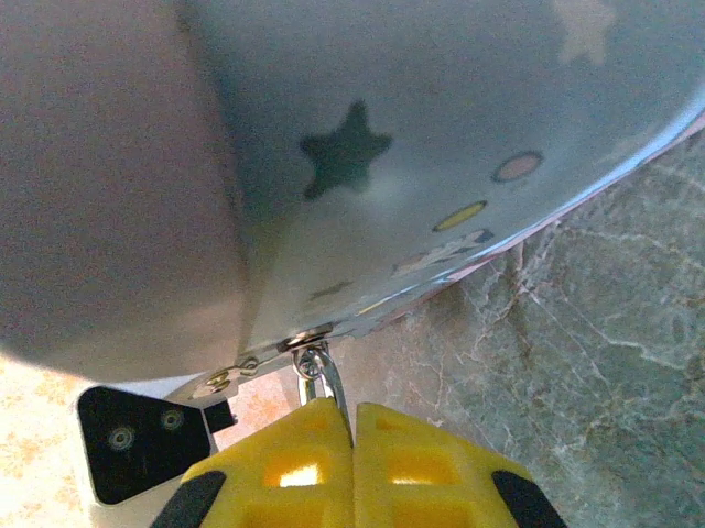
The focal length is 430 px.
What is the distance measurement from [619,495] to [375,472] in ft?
0.183

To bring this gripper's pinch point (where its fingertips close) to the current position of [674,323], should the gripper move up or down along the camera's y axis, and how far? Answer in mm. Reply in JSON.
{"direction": "up", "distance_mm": 26}

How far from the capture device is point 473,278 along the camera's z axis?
0.353 feet

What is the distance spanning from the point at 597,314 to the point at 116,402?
6.22 inches

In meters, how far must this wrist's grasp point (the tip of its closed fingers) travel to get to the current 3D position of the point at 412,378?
0.072

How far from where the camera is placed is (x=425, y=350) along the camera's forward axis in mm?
145

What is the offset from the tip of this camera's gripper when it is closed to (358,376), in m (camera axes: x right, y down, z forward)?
(0.000, 0.026, 0.133)

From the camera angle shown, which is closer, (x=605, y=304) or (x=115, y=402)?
(x=605, y=304)

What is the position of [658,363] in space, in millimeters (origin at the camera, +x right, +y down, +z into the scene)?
(49, 17, 69)

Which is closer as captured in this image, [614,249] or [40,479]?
[614,249]

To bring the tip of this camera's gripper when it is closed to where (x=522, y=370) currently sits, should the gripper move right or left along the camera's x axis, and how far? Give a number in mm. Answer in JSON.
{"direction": "right", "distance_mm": 38}

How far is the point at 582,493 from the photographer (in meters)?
0.094

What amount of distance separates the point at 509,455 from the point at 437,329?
0.130ft

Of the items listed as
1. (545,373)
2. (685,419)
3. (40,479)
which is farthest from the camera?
(40,479)

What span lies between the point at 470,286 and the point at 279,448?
2.44 inches

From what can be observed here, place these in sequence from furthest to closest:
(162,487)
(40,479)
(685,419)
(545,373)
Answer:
(40,479), (162,487), (545,373), (685,419)

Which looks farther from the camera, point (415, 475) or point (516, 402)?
point (516, 402)

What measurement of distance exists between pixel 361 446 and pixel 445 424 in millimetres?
86

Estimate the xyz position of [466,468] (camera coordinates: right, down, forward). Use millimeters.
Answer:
(16, 31, 64)

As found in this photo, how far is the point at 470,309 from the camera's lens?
0.371ft

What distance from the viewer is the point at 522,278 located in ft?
0.300

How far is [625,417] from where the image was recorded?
7.8 cm

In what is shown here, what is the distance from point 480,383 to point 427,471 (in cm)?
5.2

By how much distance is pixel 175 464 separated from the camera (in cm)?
15.8

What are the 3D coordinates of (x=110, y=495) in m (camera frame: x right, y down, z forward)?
(-0.083, 0.079, 0.143)

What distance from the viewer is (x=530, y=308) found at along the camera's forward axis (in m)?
0.092

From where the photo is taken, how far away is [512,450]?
115mm
